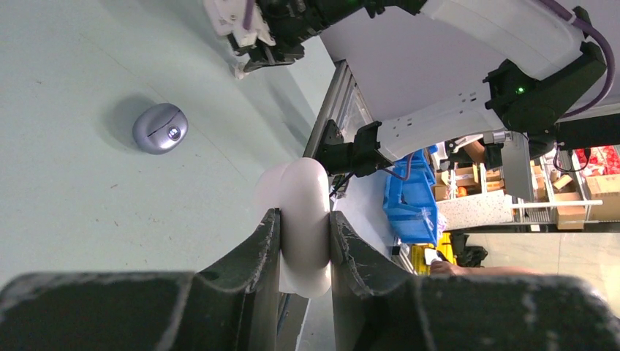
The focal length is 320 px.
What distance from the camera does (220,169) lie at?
43.3 centimetres

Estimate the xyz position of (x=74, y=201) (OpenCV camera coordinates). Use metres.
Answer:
(-0.215, 0.023, 0.282)

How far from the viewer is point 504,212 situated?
3784 millimetres

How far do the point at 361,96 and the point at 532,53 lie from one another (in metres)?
0.57

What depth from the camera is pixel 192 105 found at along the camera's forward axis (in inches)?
15.93

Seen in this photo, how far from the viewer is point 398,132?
1.783 ft

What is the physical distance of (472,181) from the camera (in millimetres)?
3991

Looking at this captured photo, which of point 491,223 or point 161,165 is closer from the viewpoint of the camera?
point 161,165

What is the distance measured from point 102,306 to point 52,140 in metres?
0.32

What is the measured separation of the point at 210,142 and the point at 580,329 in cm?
42.8

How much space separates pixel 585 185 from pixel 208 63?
428.7cm

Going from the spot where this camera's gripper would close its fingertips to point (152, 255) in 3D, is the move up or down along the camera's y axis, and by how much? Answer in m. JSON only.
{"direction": "down", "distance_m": 0.067}

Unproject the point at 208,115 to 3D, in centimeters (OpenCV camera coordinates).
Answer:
(-14.0, -8.2, 42.5)

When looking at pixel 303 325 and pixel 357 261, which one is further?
pixel 303 325

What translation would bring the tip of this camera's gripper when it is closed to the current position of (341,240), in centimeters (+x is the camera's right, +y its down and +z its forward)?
(1.1, 0.2, -4.7)

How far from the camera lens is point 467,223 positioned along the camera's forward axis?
13.235 ft

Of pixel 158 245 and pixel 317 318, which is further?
pixel 317 318

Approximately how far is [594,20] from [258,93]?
0.64m

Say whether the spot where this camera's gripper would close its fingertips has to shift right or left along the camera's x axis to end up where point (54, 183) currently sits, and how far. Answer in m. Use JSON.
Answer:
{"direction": "left", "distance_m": 0.222}

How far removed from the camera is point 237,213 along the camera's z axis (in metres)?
0.45

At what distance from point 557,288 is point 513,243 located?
4634 mm

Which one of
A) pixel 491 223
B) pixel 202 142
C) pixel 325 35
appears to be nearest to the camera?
pixel 202 142

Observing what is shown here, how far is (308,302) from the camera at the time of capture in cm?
54.4

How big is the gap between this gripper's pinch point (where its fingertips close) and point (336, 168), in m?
0.49

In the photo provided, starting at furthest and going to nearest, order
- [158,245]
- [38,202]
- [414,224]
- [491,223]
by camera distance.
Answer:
[491,223]
[414,224]
[158,245]
[38,202]

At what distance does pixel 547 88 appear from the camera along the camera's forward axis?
36.4 centimetres

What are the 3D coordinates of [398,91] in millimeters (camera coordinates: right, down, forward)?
(239, -233, 869)
